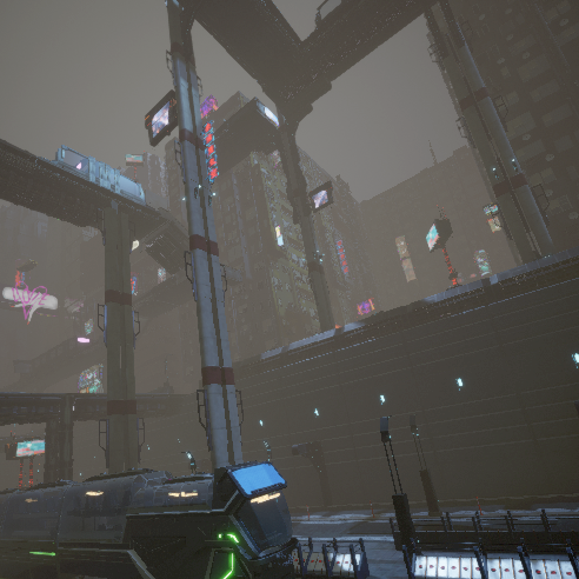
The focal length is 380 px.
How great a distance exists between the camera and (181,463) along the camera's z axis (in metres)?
39.2

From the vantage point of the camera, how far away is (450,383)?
26.4m

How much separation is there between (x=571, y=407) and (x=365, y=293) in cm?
5550

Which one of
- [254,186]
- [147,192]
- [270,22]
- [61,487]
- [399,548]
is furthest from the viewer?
[147,192]

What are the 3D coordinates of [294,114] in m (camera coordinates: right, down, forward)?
(0.48, -19.85, 45.29)

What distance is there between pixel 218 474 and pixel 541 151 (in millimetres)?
38782

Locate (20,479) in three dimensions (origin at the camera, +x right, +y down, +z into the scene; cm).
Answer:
(-2706, 1914, 3521)

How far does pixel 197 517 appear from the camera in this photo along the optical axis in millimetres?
13804

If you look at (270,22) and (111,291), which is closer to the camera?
(111,291)

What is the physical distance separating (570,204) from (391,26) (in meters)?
23.4

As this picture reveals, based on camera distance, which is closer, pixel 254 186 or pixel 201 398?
pixel 201 398

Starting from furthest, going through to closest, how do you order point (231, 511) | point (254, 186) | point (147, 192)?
1. point (147, 192)
2. point (254, 186)
3. point (231, 511)

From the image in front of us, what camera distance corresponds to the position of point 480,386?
83.0ft

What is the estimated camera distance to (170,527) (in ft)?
47.3

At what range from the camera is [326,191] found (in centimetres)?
4184

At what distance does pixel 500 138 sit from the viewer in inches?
1290

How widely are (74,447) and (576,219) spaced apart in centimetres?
6553

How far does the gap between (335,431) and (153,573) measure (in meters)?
18.2

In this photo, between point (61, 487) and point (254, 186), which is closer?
point (61, 487)

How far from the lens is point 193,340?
57086 mm

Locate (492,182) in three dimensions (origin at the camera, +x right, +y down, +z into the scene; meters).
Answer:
(16.44, -8.49, 32.27)

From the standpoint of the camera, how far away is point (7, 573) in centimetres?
2175

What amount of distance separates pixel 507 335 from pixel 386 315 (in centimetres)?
864
